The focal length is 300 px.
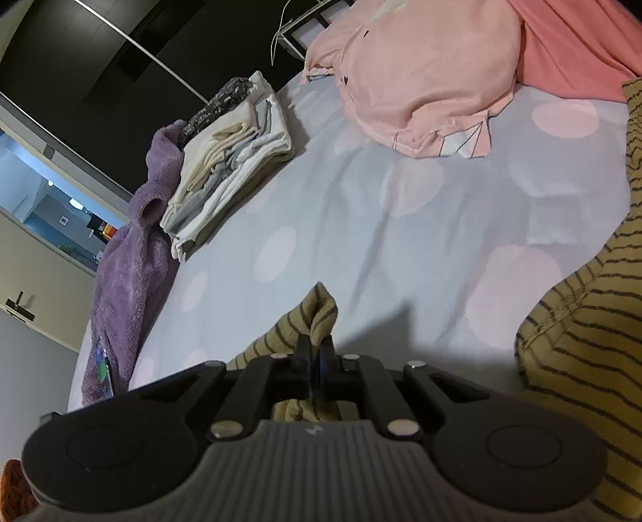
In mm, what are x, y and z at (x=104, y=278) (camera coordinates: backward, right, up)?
(-514, -438, -21)

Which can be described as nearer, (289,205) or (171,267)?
(289,205)

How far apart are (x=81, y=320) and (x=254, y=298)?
7.464ft

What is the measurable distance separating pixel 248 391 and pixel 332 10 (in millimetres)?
1120

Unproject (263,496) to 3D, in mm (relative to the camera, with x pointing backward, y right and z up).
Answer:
(-37, -8, -36)

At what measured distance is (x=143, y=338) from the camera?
0.509 m

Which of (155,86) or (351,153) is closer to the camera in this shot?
(351,153)

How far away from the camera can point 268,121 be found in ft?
1.550

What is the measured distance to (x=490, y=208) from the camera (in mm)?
194

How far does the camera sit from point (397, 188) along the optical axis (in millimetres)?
268

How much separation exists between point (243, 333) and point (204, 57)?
1722 mm

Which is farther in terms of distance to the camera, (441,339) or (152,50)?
(152,50)

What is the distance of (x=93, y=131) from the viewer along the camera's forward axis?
54.84 inches

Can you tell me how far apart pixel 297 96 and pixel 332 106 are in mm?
219

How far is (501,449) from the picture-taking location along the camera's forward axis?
4.4 cm

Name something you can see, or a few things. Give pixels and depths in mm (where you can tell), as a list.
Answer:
- purple fleece garment [133,257]: 502 mm
- lit doorway [48,205]

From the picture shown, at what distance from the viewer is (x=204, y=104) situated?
151.6 centimetres

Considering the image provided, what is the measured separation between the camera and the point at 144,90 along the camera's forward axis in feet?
4.425
